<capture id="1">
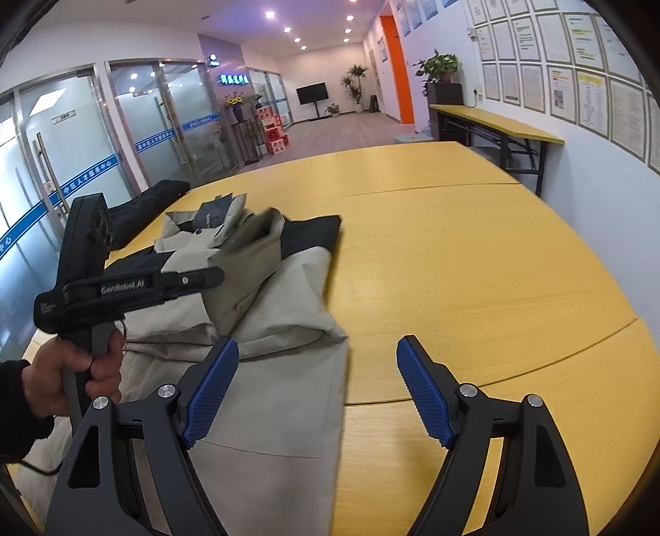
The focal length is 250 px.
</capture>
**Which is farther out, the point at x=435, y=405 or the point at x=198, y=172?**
the point at x=198, y=172

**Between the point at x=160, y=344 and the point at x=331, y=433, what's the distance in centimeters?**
22.4cm

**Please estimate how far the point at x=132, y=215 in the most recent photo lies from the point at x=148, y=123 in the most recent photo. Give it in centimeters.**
236.0cm

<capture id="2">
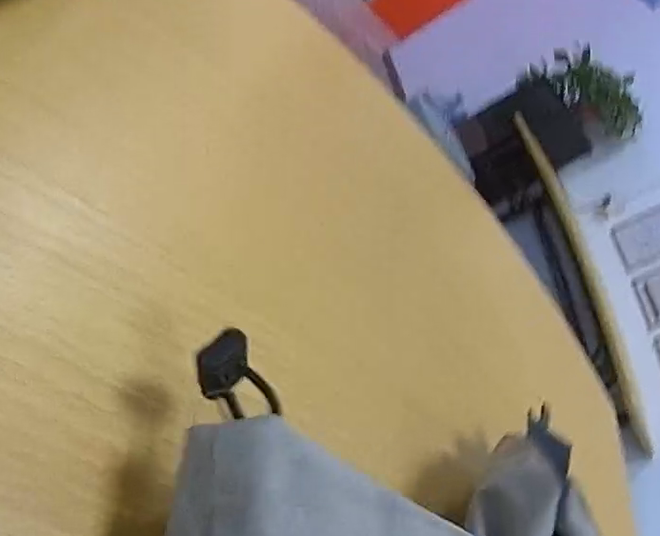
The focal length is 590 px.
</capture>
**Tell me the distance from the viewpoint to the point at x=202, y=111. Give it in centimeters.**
30.5cm

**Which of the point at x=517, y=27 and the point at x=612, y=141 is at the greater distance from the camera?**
the point at x=517, y=27

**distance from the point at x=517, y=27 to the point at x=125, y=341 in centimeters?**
361.9cm

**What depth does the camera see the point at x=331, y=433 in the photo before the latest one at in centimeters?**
16.5cm

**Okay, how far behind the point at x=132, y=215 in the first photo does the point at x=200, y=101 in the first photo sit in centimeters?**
222.0cm

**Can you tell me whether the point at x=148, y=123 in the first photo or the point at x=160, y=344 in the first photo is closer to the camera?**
the point at x=160, y=344 in the first photo

